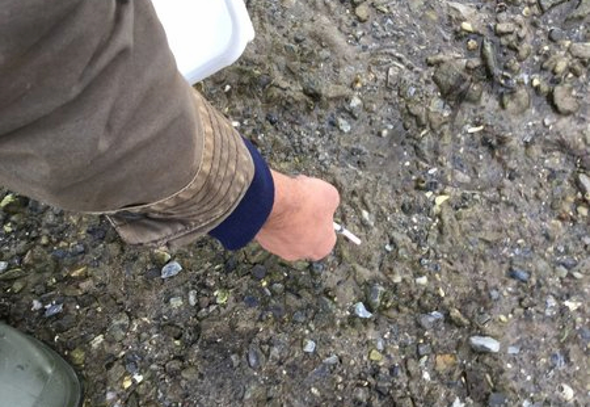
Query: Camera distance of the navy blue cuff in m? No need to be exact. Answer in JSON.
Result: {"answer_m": 1.06}
